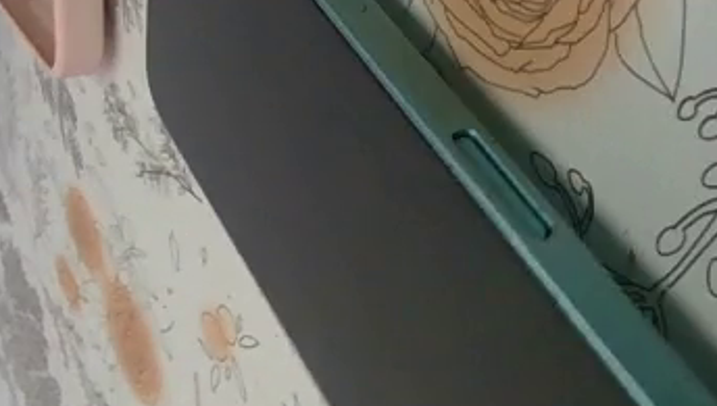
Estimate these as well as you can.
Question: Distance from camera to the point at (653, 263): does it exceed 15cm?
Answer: no

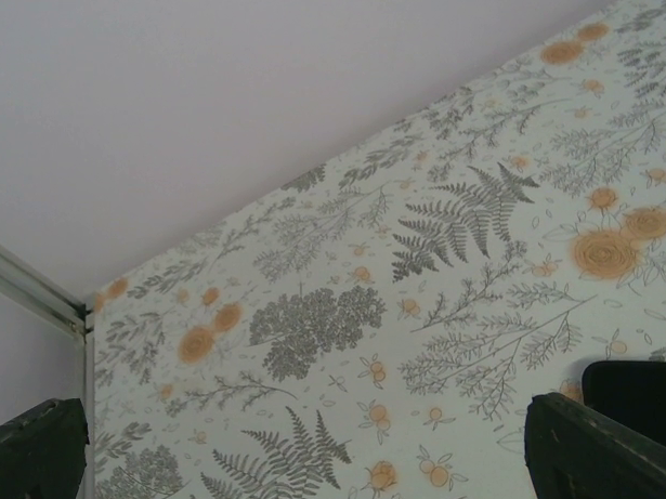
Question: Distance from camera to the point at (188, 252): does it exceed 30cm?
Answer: yes

